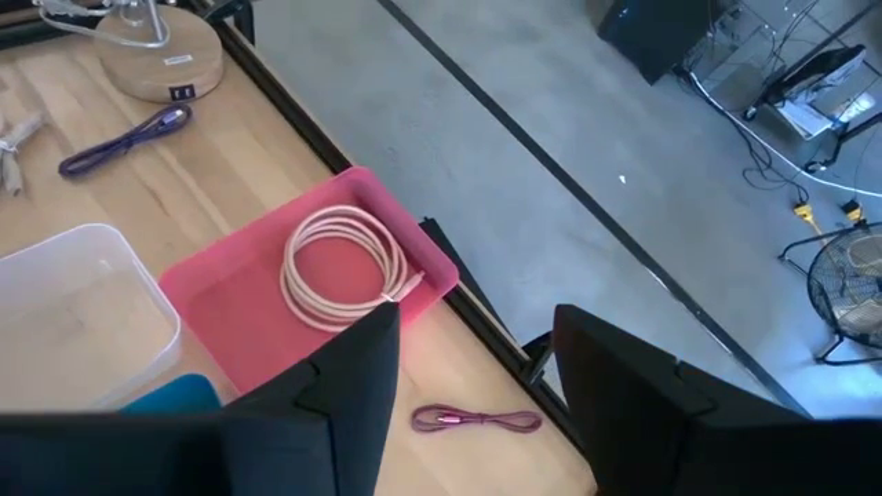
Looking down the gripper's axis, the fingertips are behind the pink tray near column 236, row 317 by 32.4 cm.
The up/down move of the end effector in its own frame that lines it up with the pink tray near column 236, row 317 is 18.2 cm down.
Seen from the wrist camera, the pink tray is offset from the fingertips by 22.7 cm left.
